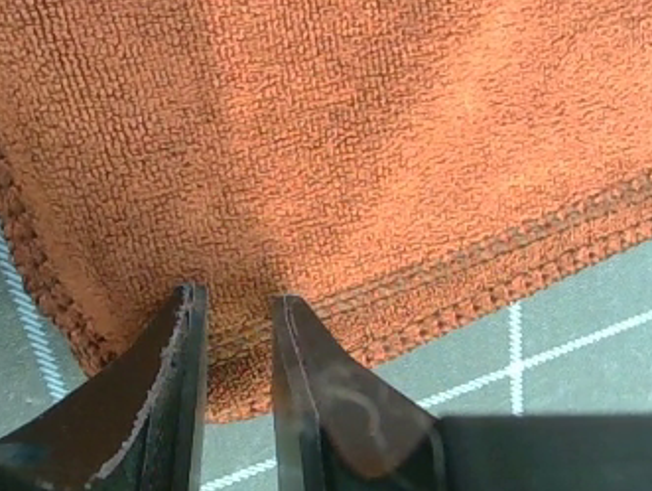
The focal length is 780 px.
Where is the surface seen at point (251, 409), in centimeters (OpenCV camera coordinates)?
(-1.6, 3.5, 16.6)

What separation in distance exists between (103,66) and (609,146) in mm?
112

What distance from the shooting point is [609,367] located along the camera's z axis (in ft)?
0.700

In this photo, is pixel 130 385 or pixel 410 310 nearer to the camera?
pixel 130 385

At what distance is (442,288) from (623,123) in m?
0.054

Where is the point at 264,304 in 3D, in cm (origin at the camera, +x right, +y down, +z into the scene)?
(-1.3, 1.2, 16.0)

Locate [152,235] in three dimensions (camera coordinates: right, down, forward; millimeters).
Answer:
(-33, -2, 143)

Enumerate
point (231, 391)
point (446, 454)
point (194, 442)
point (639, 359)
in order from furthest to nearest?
point (639, 359), point (231, 391), point (194, 442), point (446, 454)

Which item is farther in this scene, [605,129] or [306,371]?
[605,129]

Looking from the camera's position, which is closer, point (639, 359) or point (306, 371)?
point (306, 371)

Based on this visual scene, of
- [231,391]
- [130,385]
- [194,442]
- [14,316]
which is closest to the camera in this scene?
[130,385]

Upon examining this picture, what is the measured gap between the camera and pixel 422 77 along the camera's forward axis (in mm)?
149

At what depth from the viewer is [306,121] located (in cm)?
14.5

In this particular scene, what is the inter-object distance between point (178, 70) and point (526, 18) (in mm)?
70

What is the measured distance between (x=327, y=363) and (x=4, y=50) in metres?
0.071

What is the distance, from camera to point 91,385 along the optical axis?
0.095 meters

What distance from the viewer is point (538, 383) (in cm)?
20.5

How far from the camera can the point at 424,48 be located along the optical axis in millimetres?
146

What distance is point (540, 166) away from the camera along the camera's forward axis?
0.171m

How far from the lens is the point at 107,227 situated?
5.47 inches

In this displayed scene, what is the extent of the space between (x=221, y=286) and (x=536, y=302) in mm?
81

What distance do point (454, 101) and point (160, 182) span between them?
0.060 m

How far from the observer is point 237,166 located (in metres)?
0.143
